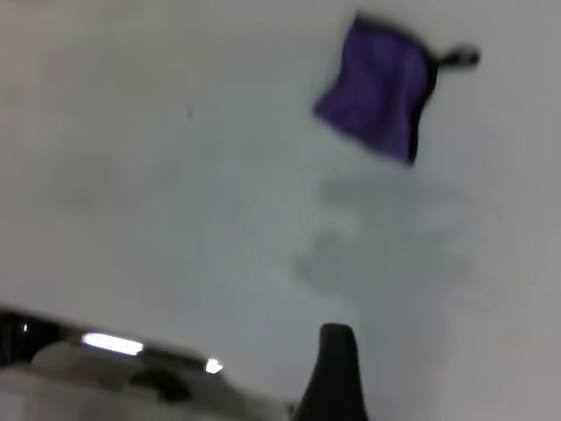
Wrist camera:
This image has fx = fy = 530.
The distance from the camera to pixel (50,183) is 543 millimeters.
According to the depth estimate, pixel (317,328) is 529 millimeters from the camera.
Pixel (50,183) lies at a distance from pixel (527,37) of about 486 millimeters.
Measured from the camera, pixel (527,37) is 508 millimeters away.
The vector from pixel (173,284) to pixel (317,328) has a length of 151 millimeters.
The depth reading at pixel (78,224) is 542 millimeters.
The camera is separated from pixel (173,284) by 538 millimeters.
